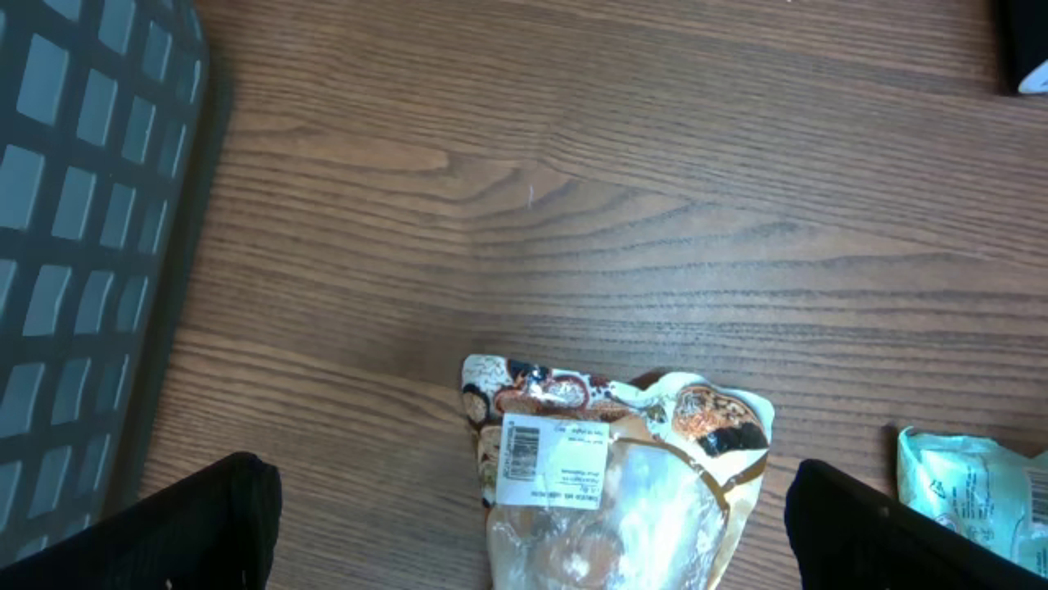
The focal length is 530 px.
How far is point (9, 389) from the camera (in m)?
0.176
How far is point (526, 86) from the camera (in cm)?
28.5
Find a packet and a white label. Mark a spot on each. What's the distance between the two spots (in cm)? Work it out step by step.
Packet: pixel (619, 466), depth ≈ 24.2 cm
White label: pixel (554, 449), depth ≈ 24.0 cm
Gap in the image plane ≈ 3.1 cm
Depth gap = 24.2 - 24.0 = 0.2 cm
Total distance = sqrt(gap in the image plane^2 + depth gap^2) = sqrt(3.1^2 + 0.2^2) = 3.1 cm
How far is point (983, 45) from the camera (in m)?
0.274
